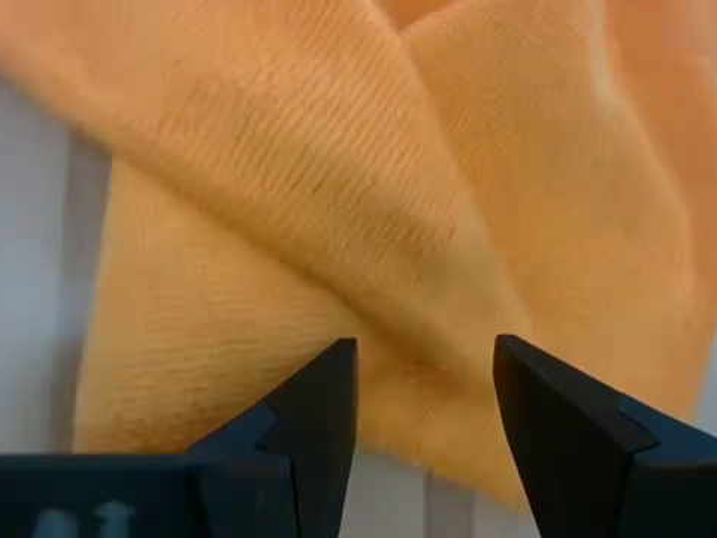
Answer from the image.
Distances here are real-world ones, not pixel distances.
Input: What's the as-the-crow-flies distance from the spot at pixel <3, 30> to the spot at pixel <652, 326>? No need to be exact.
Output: approx. 0.18 m
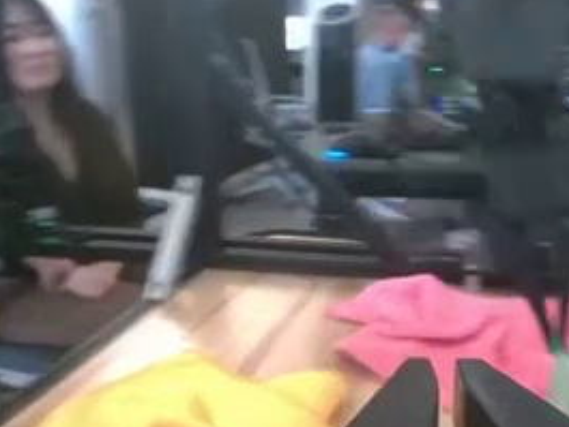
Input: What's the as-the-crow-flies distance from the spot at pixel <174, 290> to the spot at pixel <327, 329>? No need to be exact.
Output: approx. 0.19 m
